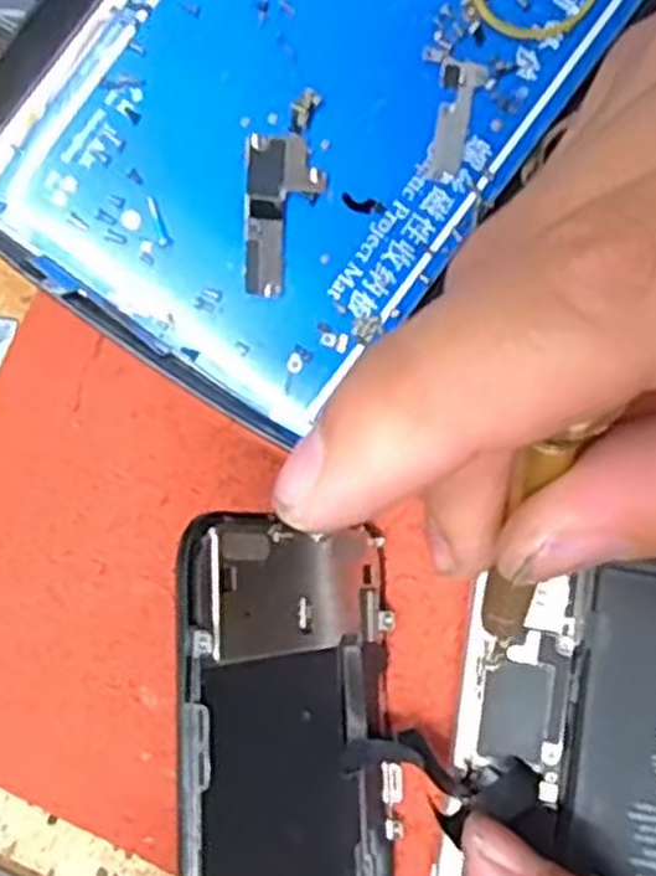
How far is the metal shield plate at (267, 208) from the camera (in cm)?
21.1
